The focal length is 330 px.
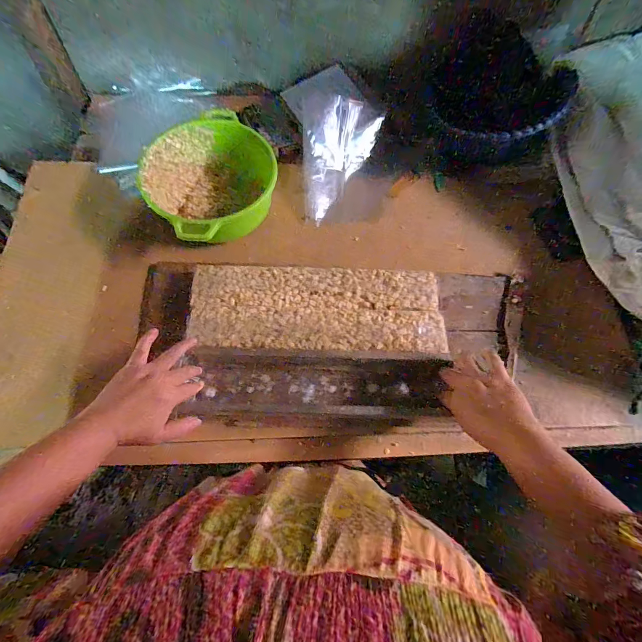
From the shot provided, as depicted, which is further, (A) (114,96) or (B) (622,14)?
(A) (114,96)

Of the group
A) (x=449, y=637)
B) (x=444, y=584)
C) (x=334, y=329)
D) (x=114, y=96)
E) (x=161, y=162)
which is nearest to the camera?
(x=449, y=637)

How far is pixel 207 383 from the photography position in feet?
1.554

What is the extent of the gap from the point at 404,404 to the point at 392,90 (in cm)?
57.0

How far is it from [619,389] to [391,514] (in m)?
0.479

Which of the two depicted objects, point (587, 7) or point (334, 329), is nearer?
point (334, 329)

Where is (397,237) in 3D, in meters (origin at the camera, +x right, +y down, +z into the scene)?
(0.142, -0.155, 0.606)

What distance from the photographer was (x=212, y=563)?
0.629 feet

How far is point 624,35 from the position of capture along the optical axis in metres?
0.572

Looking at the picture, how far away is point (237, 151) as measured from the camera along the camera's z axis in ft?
1.897

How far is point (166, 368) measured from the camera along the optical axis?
414mm

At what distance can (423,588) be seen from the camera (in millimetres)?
186

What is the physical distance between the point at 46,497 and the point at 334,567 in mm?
280

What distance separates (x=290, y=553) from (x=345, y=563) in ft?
0.111

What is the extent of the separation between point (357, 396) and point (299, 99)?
0.529 meters

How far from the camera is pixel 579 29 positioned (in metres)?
0.592

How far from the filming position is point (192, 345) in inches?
17.56

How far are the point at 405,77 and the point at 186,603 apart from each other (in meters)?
0.777

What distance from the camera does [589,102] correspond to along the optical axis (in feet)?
1.862

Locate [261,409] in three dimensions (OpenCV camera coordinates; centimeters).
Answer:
(-8.6, 12.6, 46.7)

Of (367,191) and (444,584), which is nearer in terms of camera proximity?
(444,584)

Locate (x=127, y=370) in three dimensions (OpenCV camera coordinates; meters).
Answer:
(-0.232, 0.059, 0.391)

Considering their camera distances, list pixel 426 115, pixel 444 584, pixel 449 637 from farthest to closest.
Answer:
pixel 426 115 > pixel 444 584 > pixel 449 637
